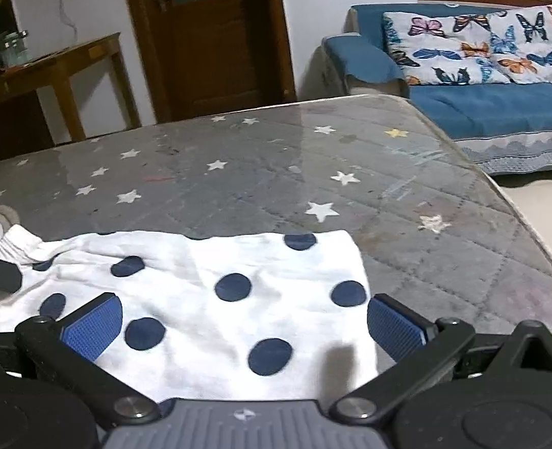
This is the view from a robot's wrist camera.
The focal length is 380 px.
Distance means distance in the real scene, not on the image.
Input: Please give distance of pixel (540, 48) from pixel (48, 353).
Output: 2.53 m
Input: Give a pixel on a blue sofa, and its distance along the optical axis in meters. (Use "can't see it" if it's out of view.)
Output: (526, 105), 1.37 m
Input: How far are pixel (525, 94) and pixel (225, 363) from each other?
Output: 1.93 m
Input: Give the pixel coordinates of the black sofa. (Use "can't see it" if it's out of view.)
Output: can't see it
